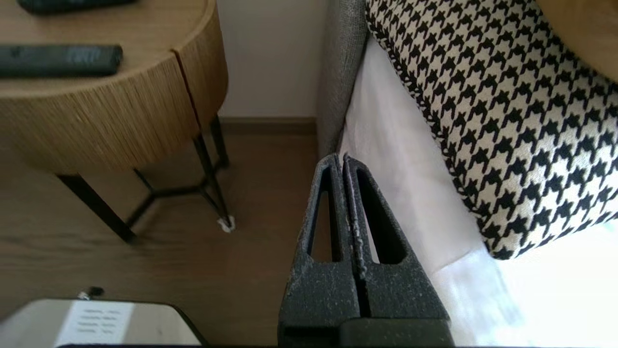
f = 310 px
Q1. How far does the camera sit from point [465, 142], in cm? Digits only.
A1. 21.2

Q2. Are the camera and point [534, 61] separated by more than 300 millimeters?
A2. no

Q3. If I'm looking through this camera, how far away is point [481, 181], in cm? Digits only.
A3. 20.3

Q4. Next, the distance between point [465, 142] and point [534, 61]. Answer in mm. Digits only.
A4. 70

